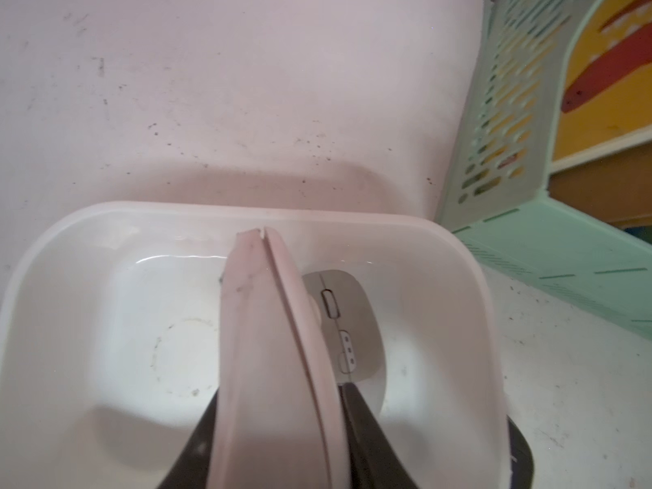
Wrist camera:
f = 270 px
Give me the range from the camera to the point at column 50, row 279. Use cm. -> 13.8cm.
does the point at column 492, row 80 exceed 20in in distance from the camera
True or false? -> False.
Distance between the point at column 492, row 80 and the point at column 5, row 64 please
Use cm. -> 39.4cm.
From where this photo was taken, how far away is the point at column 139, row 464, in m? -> 0.160m.
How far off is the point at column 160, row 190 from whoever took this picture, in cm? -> 19.4cm.
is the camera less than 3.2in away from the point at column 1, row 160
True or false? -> False.
